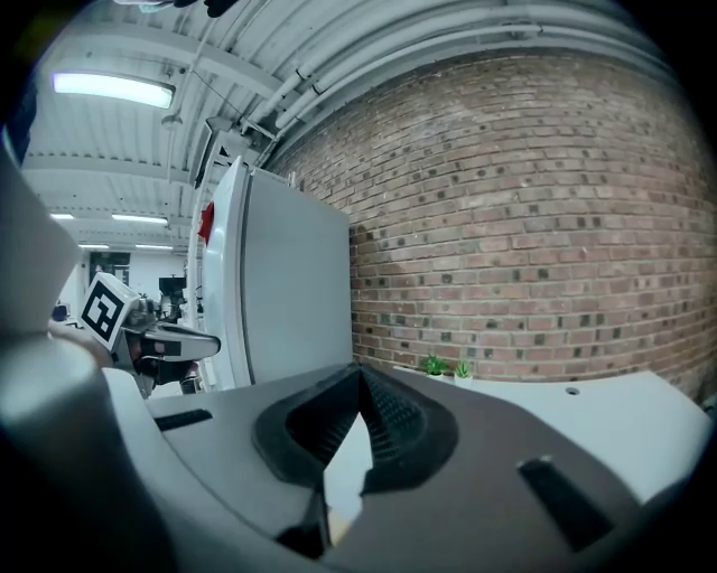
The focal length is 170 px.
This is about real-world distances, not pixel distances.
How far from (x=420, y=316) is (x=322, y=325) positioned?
0.400 m

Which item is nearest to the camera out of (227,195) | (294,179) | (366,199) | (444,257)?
(227,195)

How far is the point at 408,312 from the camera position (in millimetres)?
702

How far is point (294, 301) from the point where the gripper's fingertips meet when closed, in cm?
48.2

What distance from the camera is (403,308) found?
0.715m

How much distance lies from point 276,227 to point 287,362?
434 mm

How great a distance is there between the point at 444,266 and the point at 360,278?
40.0cm

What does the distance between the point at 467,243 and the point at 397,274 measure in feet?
1.029

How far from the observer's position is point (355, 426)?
37.6 cm

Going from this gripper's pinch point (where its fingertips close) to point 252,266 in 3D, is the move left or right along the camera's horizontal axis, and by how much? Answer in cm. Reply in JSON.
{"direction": "left", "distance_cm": 28.9}

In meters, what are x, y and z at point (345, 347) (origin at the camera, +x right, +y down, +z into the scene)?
(-0.062, 0.294, 0.752)

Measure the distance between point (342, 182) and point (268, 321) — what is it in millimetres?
863

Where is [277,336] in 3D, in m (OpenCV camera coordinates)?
(-0.252, 0.162, 0.481)

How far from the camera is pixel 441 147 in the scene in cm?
58.4

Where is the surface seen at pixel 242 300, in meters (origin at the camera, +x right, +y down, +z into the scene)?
(-0.310, 0.045, 0.399)

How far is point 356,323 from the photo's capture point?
2.829 ft

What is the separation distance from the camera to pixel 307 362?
22.33 inches

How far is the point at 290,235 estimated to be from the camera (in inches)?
21.07

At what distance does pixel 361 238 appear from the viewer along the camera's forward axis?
0.840 m

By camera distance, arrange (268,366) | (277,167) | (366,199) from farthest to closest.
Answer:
1. (277,167)
2. (366,199)
3. (268,366)

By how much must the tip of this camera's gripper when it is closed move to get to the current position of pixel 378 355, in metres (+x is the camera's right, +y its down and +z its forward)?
(0.100, 0.297, 0.682)

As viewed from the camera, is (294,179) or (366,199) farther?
(294,179)

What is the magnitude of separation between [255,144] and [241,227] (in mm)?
1746

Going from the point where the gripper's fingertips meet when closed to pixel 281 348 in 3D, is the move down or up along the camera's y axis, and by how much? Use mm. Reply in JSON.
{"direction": "down", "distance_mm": 152}

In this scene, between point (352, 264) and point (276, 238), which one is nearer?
point (276, 238)

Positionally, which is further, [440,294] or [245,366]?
[440,294]

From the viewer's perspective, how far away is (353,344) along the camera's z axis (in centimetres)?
87.5
